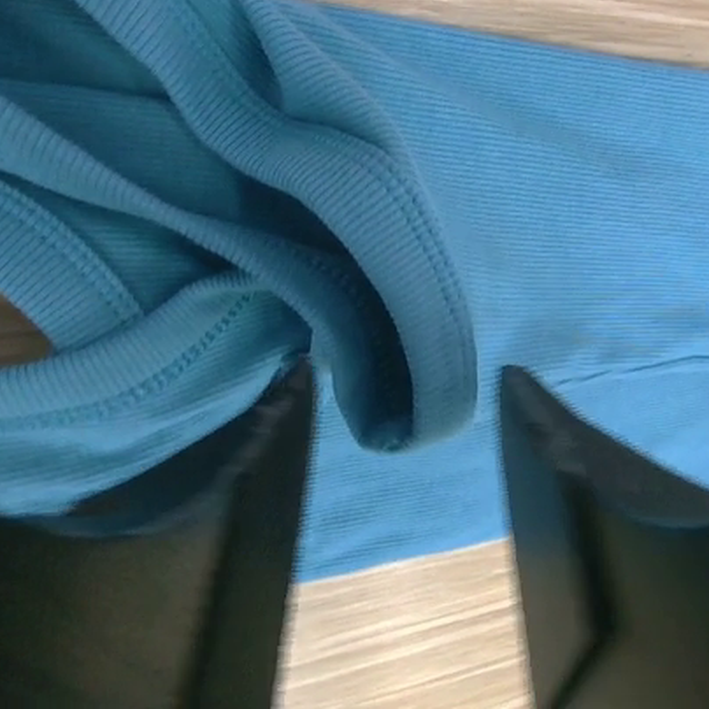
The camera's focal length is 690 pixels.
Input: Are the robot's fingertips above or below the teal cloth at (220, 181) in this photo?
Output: below
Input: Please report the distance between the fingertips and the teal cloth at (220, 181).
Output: ~63 millimetres
